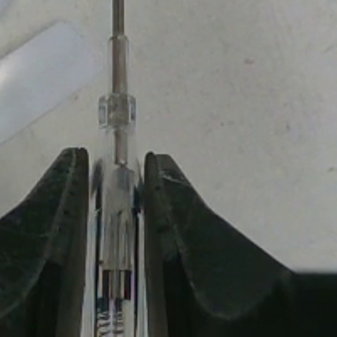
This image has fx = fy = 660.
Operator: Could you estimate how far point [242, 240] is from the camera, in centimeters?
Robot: 9.8 centimeters.
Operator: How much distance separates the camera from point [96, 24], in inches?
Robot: 10.0 inches.
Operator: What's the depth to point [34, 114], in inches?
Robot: 10.1 inches.
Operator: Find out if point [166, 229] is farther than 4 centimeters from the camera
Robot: Yes.
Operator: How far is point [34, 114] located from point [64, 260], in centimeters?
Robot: 17.7 centimeters.
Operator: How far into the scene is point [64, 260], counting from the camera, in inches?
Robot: 3.5 inches.
